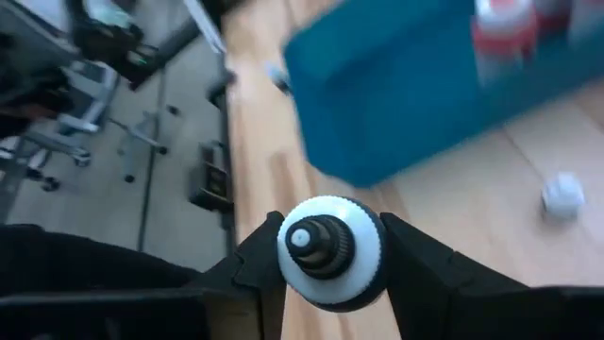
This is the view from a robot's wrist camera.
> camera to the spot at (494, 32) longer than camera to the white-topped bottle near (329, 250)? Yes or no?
yes
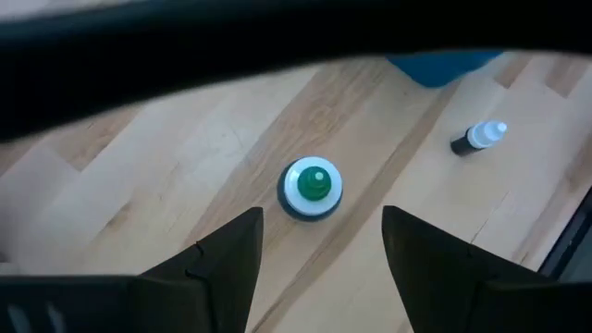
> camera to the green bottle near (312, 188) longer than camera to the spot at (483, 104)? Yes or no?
no
